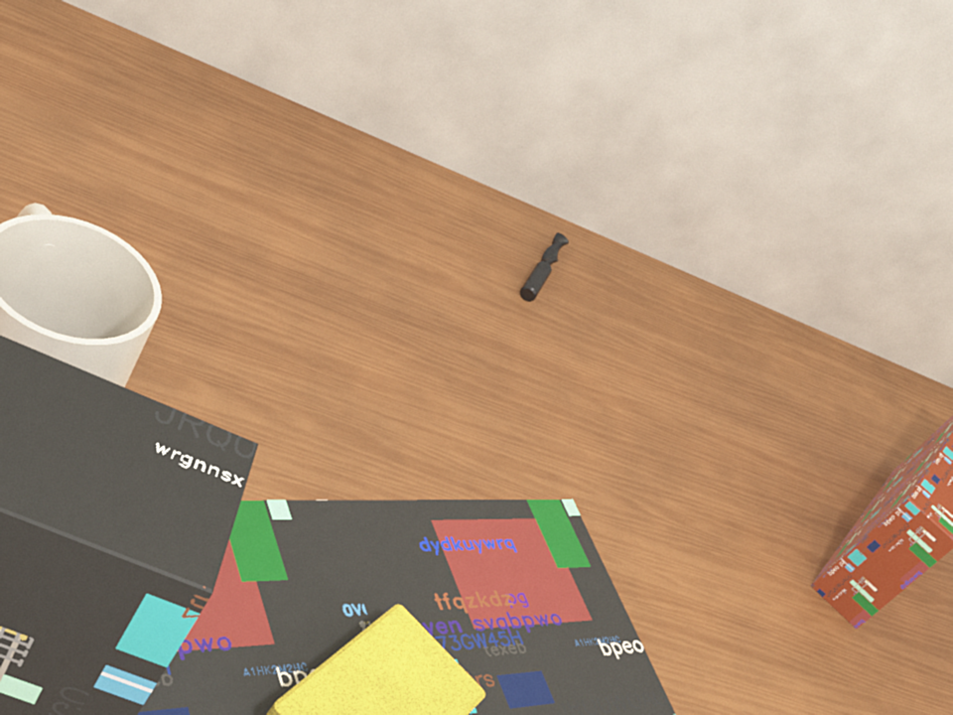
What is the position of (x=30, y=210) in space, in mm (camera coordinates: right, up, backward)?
(-198, 65, -565)

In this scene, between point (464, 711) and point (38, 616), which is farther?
point (464, 711)

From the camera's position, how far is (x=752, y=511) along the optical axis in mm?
812

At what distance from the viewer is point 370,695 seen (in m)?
0.541

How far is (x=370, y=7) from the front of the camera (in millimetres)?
837

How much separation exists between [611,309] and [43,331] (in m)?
0.479

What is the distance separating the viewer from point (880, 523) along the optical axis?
748 millimetres

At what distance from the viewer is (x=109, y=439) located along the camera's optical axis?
0.387m

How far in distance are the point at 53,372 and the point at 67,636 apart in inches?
3.16

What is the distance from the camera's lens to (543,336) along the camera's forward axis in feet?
2.736

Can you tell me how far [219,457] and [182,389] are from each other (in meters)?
0.253

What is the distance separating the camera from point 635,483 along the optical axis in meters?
0.774

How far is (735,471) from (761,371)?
0.425 feet

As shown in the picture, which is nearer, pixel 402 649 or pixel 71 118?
pixel 402 649

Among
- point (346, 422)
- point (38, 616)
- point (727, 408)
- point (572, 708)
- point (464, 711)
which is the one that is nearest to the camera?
point (38, 616)

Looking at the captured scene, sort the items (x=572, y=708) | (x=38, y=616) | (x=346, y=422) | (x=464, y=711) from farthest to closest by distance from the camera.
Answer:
(x=346, y=422)
(x=572, y=708)
(x=464, y=711)
(x=38, y=616)

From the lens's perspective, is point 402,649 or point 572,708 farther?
point 572,708

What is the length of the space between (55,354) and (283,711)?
0.559 feet

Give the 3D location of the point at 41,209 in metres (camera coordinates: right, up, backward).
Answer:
(-0.193, 0.066, -0.563)

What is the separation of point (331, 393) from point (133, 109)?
236 mm

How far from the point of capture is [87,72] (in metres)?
0.791

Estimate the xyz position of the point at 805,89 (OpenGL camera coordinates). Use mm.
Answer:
(228, 185, -882)

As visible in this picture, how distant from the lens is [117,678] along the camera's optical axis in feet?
1.302
